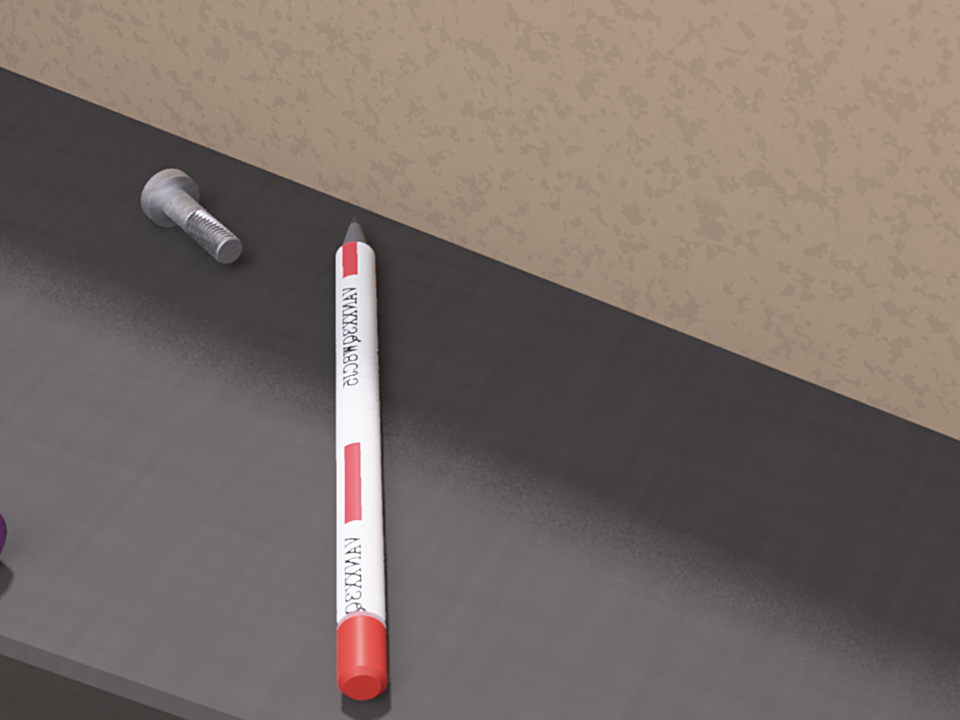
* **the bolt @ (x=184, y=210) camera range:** 39.9 centimeters
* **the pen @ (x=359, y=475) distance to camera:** 33.9 centimeters
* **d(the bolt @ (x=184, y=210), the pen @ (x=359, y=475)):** 8.6 centimeters
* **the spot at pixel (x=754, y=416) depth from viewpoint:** 36.1 centimeters
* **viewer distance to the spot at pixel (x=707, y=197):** 35.9 centimeters
